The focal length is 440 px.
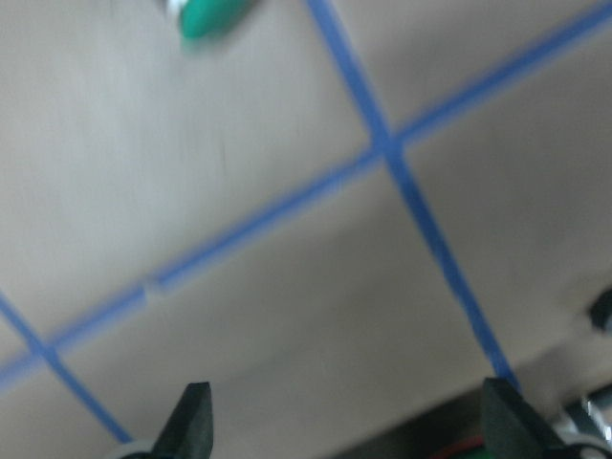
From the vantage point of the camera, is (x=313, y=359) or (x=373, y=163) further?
(x=313, y=359)

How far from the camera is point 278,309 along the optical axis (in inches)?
10.45

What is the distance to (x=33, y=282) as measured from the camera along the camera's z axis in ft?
0.858

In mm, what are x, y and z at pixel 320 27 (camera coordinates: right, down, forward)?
(6, -97, 212)

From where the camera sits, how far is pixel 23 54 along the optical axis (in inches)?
8.57

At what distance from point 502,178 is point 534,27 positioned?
0.074 meters

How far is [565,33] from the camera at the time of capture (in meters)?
0.211

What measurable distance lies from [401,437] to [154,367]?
16.8cm

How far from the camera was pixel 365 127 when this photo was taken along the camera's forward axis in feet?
0.747

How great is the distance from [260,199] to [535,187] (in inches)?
5.81

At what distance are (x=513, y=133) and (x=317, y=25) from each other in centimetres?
11.2

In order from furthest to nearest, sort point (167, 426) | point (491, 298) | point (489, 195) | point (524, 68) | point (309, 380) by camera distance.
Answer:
point (309, 380) > point (491, 298) > point (489, 195) > point (524, 68) > point (167, 426)

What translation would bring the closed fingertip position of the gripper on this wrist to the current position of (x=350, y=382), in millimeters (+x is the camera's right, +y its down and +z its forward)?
(14, 39, 122)

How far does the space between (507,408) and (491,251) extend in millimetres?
140

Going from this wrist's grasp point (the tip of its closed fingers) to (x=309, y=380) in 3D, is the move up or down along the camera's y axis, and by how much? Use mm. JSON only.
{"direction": "down", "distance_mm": 37}

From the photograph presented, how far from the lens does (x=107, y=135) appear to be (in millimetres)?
231

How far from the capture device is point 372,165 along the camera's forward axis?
0.769 ft

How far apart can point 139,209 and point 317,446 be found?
194 millimetres

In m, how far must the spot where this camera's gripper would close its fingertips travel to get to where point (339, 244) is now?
0.103

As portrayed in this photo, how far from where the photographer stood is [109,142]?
0.232m

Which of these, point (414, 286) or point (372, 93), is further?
point (414, 286)

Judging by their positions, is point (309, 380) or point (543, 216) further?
point (309, 380)

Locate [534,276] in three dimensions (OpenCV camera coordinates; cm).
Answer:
(13.0, 2.6, 25.5)

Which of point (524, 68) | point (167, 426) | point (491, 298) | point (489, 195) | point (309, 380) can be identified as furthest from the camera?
point (309, 380)

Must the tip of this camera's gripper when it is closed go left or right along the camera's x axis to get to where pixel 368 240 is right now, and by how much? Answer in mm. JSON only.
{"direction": "right", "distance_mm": 21}

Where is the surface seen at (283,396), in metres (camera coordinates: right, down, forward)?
(-0.016, 0.107, 0.287)

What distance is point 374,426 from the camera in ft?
0.961
